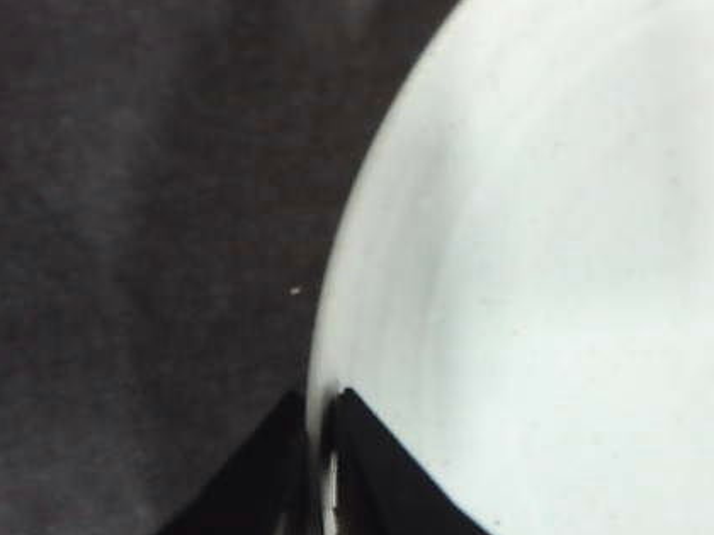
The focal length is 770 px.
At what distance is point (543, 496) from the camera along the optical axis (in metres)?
0.144

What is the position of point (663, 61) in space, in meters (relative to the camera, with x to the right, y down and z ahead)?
(0.054, -0.037, 0.138)

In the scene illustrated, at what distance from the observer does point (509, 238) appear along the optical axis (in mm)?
137

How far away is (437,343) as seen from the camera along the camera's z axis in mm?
136

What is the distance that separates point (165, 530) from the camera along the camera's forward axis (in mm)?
82

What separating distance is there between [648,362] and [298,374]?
0.064 m

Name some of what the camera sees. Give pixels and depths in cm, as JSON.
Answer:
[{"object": "matte off-white round plate", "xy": [616, 296], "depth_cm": 14.3}]

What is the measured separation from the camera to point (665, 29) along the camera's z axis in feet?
0.448

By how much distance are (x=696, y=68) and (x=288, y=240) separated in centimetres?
7.9

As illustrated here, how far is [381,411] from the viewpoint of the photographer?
129 millimetres

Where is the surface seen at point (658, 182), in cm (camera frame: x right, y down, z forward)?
(5.4, -1.5, 14.2)

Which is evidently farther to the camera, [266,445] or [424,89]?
[424,89]

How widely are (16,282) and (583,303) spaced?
0.325 ft

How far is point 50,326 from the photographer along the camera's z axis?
0.130 meters

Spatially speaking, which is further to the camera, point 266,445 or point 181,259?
point 181,259

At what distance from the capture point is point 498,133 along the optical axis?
132 millimetres

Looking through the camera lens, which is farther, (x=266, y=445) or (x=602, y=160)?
(x=602, y=160)

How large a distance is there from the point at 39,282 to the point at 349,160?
0.057 metres
